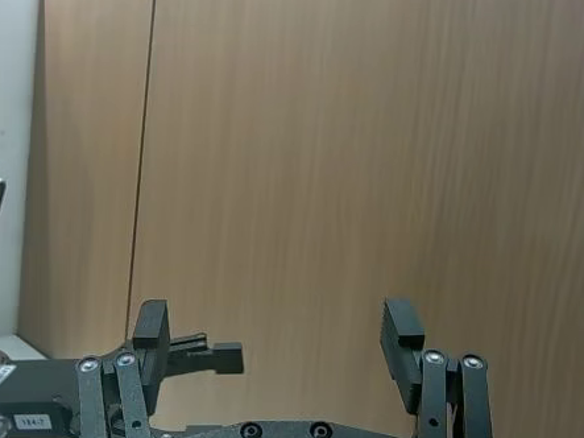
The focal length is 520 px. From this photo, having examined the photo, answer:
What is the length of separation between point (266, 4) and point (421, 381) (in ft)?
1.57

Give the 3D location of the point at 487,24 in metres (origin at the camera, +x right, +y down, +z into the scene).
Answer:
(0.150, -0.150, 0.407)

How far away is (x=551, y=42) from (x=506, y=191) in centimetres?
11.1

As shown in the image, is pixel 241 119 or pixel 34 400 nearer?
pixel 34 400

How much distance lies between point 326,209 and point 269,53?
178 millimetres

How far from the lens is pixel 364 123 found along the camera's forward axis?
479 mm

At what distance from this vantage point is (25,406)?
27.2cm

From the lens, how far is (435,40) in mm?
433

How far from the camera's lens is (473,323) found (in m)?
0.43

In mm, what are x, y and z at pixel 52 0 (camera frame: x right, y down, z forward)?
(-411, -375, 839)

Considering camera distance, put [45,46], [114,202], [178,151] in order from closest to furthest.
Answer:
[178,151]
[114,202]
[45,46]

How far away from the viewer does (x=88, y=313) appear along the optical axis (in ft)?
2.64

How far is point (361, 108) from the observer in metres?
0.48

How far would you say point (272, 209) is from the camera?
1.816 ft

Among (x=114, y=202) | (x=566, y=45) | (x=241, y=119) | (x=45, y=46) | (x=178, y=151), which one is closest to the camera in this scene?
(x=566, y=45)

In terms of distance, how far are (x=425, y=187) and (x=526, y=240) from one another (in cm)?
8.8

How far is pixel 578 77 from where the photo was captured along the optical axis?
373 millimetres

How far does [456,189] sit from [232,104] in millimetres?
272

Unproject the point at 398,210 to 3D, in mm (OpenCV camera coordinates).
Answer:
(92, -8, 462)

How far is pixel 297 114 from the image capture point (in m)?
0.53

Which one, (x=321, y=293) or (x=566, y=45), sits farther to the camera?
(x=321, y=293)

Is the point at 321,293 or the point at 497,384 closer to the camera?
the point at 497,384

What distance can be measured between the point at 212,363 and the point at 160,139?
415mm
